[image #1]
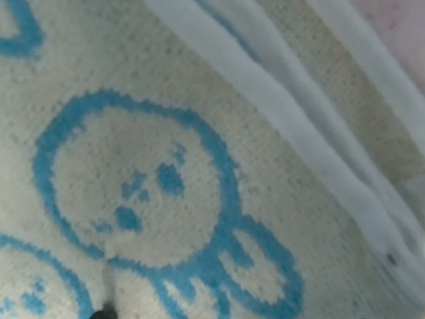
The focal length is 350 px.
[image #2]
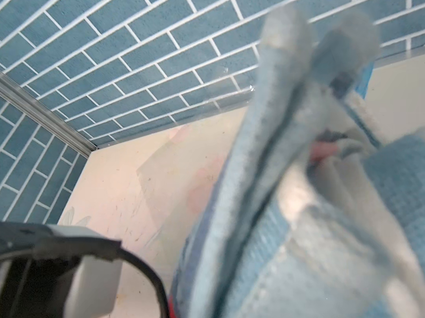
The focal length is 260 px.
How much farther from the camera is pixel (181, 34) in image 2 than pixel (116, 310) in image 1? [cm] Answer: 33.4 cm
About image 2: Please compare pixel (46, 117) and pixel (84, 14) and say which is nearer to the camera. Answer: pixel (84, 14)
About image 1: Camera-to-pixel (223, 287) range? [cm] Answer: about 10.4 cm
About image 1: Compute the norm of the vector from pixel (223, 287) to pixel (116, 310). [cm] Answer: about 4.0 cm
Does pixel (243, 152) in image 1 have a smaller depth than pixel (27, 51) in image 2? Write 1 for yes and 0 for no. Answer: 1
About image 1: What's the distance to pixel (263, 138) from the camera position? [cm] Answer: about 8.6 cm
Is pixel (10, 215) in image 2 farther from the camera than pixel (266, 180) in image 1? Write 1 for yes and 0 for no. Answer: 1
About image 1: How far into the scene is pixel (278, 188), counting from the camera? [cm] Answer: about 9.0 cm
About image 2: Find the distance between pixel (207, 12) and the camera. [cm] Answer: about 41.7 cm
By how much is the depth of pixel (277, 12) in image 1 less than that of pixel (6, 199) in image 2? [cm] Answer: 51.3 cm
